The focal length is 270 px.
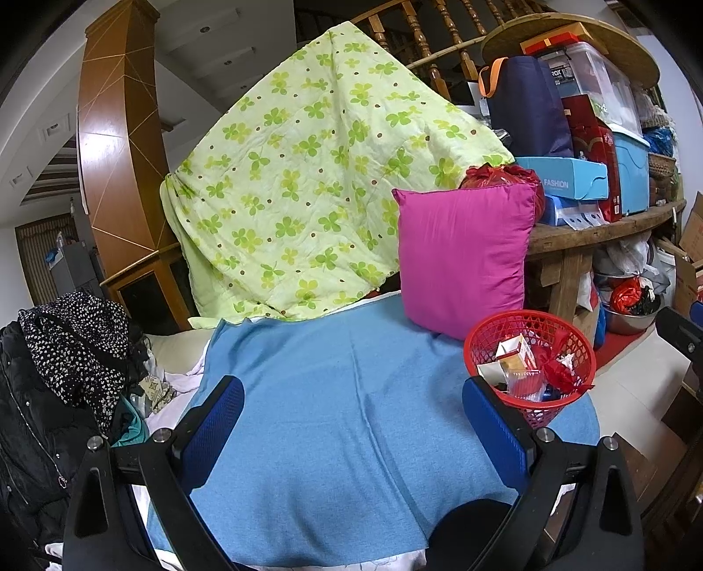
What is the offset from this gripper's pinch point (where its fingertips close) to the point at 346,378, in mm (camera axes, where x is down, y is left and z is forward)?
(148, 10, 499)

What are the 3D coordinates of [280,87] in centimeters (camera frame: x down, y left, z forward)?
(-102.8, 33.6, 95.5)

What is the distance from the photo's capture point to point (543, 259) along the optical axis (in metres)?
0.546

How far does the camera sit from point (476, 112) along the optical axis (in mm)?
1001

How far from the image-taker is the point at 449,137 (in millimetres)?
661

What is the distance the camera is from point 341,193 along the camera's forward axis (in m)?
1.120

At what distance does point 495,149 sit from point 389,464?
2.781ft

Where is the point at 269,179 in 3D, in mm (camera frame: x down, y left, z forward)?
(-552, 367, 1087)

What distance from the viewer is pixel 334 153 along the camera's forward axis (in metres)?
1.076

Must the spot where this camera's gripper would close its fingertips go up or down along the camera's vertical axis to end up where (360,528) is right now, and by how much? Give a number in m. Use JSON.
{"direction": "down", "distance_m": 0.301}

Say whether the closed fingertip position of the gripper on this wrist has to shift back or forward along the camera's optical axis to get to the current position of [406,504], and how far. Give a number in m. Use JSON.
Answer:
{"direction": "forward", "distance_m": 0.187}

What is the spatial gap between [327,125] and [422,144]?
0.546 m

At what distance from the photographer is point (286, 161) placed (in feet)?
3.517

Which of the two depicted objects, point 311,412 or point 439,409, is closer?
point 439,409

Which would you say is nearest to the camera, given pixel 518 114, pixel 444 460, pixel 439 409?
pixel 444 460

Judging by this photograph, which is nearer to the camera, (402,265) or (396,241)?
(402,265)

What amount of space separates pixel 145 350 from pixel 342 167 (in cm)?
113.4

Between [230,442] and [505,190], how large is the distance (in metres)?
0.788

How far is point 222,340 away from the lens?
2.750 ft

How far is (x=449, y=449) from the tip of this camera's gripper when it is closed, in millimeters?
371

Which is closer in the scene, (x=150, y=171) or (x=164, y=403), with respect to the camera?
(x=164, y=403)

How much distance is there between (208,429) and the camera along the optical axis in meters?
0.079

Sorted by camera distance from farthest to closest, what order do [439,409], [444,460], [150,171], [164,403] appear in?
[150,171], [164,403], [439,409], [444,460]

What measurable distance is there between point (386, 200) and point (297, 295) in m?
0.516

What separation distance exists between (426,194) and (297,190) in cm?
69.6

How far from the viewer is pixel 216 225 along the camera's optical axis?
109.2cm

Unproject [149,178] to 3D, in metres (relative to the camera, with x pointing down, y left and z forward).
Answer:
(-0.587, 0.961, 0.918)
